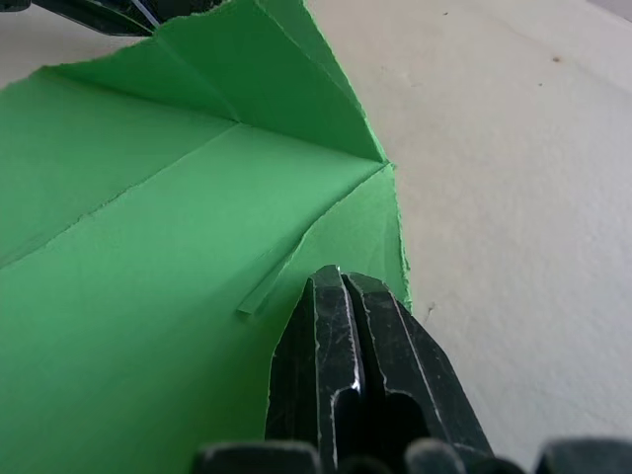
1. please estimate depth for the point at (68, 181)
Its depth is about 0.12 m.
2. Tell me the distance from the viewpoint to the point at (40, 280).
I'd estimate 0.10 m.
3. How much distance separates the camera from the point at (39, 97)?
0.14 m, roughly.
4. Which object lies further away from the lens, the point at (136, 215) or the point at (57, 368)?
The point at (136, 215) lies farther out.
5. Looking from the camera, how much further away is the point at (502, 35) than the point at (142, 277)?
The point at (502, 35) is 0.07 m farther back.
